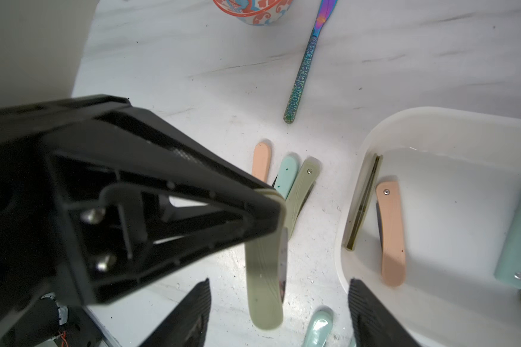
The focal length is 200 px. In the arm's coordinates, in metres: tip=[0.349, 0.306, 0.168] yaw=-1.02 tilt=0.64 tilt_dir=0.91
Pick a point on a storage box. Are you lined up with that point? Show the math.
Storage box: at (356, 191)
Spot straight below the gripper: (311, 241)
Offset right in the image ≈ 0.046 m
Offset up in the image ≈ 0.050 m
Image right, in the arm's axes = (cos(yaw), sin(yaw)) = (cos(-1.02), sin(-1.02)) = (0.523, -0.852)
Image up, in the arm's axes = (-sin(yaw), cos(yaw)) = (0.852, 0.523)
Move = offset right · image right + offset up · image up = 0.046 · (0.523, -0.852) + 0.050 · (0.852, 0.523) = (0.067, -0.013) m
New position = tip + move = (0.349, 0.306) + (0.067, -0.013) = (0.416, 0.293) m
Distance to move = √(0.067² + (-0.013)²) = 0.068 m
Lined up (within 0.02 m)? 0.068 ≥ 0.02, so no
